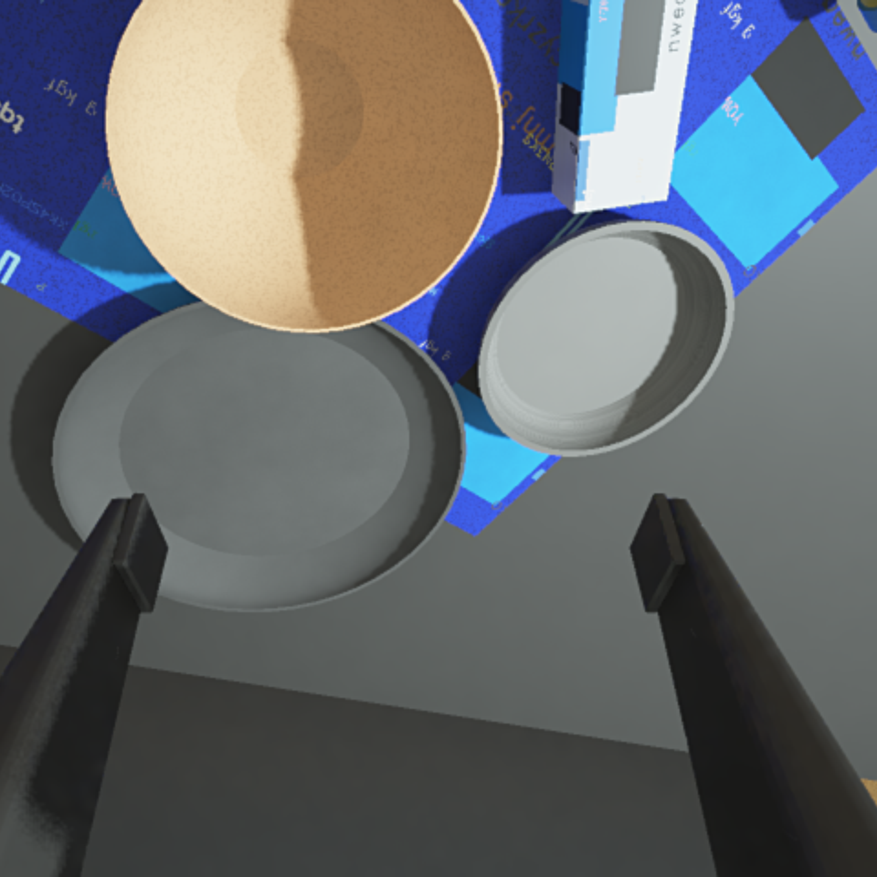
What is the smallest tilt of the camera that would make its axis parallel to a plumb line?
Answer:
roughly 39 degrees
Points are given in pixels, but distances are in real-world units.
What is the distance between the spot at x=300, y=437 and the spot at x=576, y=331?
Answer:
roughly 7 inches
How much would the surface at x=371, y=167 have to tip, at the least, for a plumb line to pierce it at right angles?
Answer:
roughly 38 degrees
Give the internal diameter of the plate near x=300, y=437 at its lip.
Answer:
roughly 9 inches
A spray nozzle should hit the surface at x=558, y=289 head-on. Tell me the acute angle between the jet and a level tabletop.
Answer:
roughly 90 degrees
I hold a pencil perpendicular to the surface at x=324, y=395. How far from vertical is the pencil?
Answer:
roughly 0 degrees
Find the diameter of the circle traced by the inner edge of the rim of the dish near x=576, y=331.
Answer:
roughly 5 inches
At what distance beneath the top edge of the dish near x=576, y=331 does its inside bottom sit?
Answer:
roughly 1 inch
